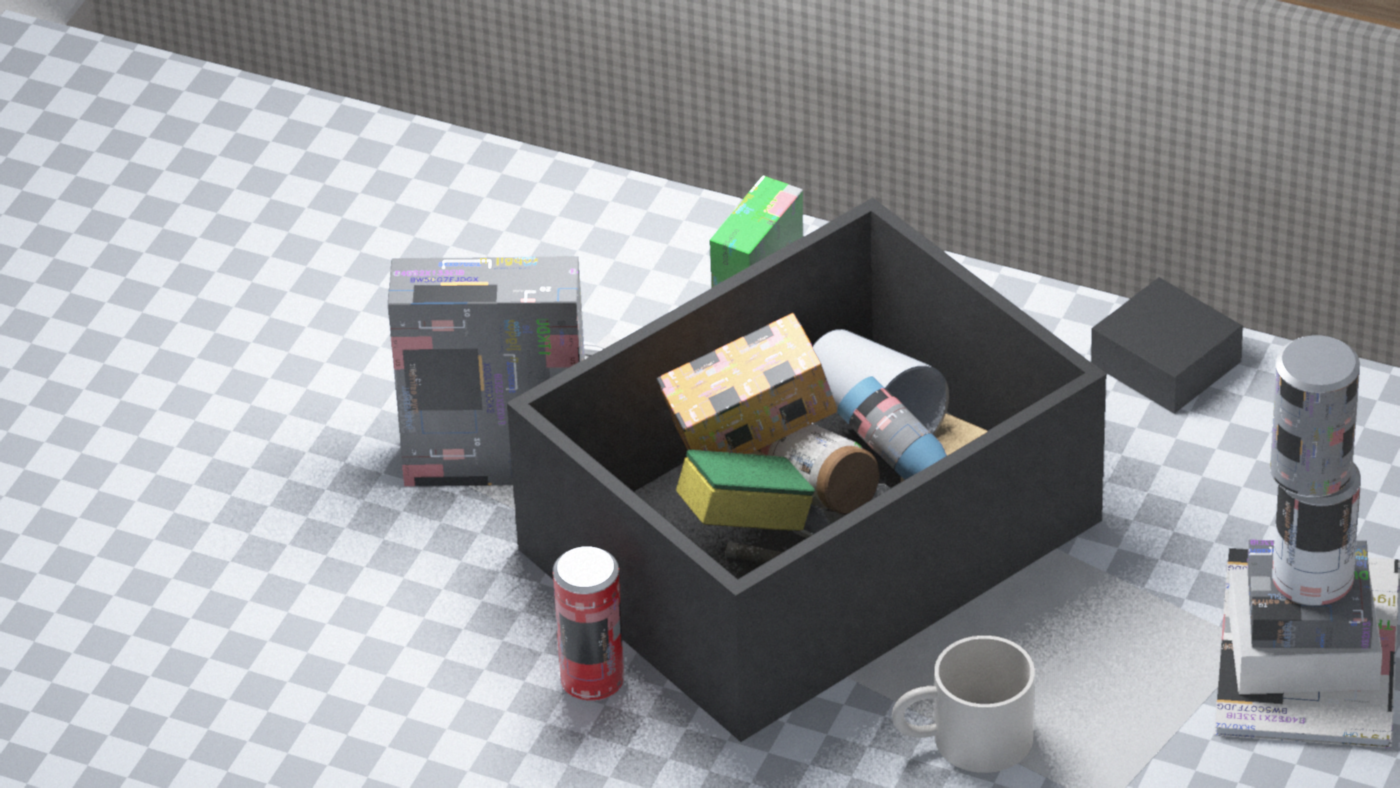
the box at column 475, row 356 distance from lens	4.45 m.
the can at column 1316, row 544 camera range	4.25 m.
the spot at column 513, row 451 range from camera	4.42 m.
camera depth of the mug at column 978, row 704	4.24 m.
